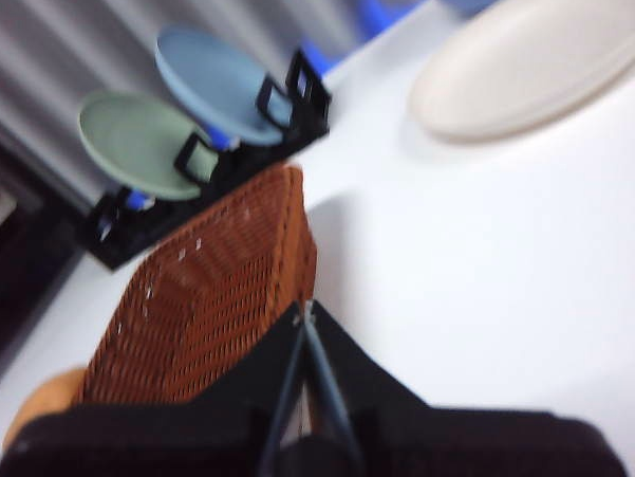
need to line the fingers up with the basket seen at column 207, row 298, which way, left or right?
Measured against the claw, the basket seen at column 207, row 298 lies left.

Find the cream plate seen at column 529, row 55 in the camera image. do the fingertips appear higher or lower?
The fingertips are lower in the camera image.

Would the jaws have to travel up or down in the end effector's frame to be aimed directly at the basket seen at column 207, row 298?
For pointing at the basket seen at column 207, row 298, the required vertical shift in the gripper's frame is down.

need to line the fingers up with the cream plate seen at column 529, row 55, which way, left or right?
Measured against the claw, the cream plate seen at column 529, row 55 lies right.

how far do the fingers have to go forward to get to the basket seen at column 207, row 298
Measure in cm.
The approach-axis offset between the TCP and the basket seen at column 207, row 298 is 28.9 cm.

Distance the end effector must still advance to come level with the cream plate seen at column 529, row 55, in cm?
The fingertips would come level with the cream plate seen at column 529, row 55 after a forward move of 33.0 cm.

